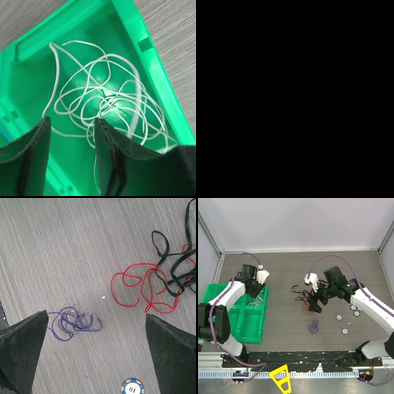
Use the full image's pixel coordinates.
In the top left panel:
- required lateral move for the green bin at pixel (158, 81): right
- camera depth of the green bin at pixel (158, 81): 10.8 cm
